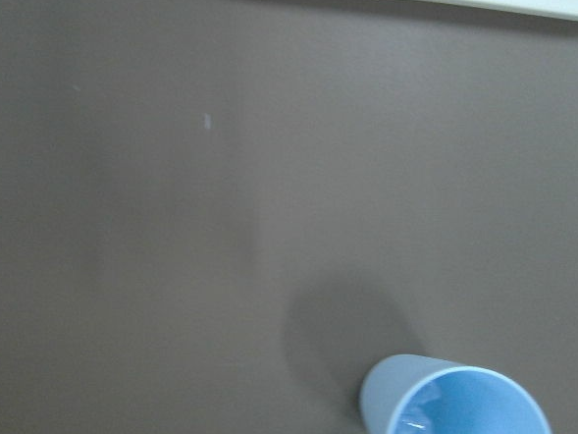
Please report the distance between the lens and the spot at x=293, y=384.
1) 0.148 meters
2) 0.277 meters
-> 2
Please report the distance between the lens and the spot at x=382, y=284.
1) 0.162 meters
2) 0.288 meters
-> 2
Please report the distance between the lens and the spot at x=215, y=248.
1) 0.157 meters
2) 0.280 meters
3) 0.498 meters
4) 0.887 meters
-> 2
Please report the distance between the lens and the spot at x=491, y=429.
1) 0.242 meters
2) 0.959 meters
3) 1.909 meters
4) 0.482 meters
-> 1
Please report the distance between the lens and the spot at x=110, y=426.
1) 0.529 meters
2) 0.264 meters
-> 2
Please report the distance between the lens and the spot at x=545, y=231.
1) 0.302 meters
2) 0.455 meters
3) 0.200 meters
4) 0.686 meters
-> 1
